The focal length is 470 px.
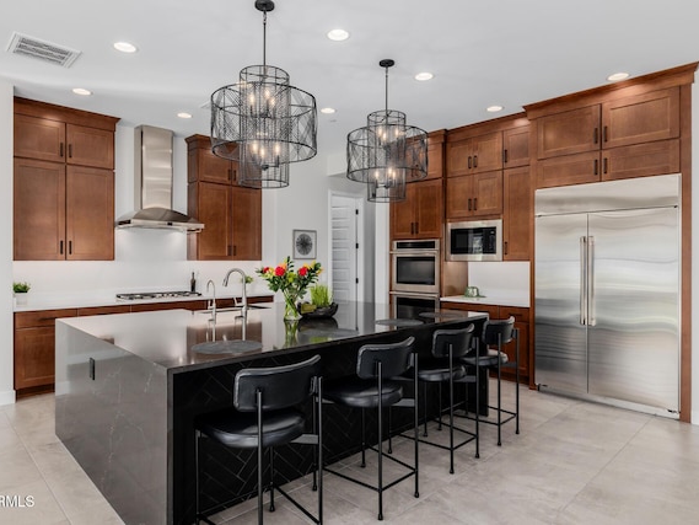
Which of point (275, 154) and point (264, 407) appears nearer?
point (264, 407)

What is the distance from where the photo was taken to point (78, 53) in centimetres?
361

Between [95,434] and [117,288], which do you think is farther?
[117,288]

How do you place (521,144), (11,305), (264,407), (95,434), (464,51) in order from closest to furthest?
(264,407) → (95,434) → (464,51) → (11,305) → (521,144)

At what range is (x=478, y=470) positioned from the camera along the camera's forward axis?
3.01 meters

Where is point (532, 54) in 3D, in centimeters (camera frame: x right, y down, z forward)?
(143, -163, 372)

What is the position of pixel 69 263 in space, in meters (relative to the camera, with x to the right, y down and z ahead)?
(-3.17, 0.01, 5.26)

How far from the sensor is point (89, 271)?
5.39 meters

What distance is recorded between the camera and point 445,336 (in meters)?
2.97

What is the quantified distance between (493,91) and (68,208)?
453cm

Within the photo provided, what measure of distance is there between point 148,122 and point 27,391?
124 inches

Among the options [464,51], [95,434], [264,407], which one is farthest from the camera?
[464,51]

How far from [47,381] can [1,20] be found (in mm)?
3214

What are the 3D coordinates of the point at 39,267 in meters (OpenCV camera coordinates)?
(-3.38, 0.05, 5.08)

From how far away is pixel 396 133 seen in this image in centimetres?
366

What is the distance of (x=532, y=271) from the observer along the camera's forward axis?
488cm

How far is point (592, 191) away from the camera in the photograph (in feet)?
14.6

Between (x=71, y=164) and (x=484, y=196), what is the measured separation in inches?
182

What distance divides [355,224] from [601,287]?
4.54 m

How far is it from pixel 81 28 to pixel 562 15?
326 centimetres

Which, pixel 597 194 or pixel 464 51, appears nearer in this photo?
pixel 464 51

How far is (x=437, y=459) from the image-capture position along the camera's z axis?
3.17m

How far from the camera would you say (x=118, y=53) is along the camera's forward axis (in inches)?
143
